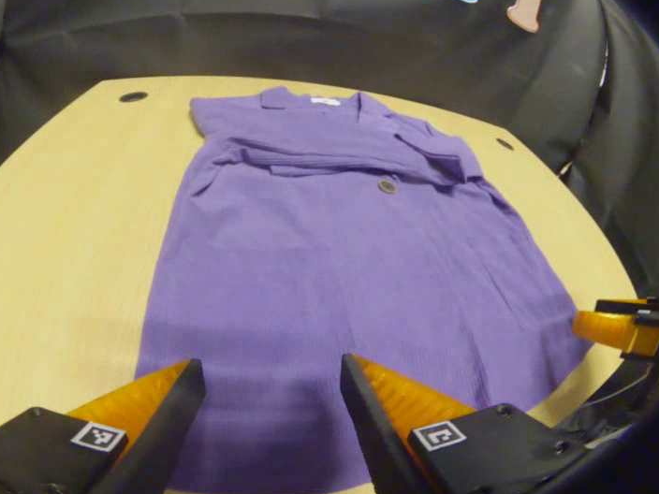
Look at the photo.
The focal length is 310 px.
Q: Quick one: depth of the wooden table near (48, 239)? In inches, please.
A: 8 inches
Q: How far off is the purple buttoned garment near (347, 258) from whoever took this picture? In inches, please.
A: 11 inches
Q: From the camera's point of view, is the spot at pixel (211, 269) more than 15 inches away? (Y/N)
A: N
